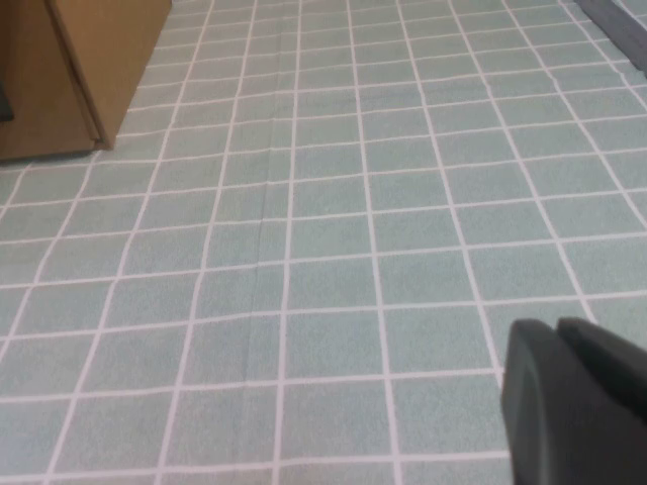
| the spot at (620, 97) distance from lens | 0.439 m |
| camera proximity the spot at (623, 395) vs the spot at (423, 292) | The spot at (623, 395) |
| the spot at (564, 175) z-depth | 0.376 m |
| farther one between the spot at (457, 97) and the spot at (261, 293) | The spot at (457, 97) |
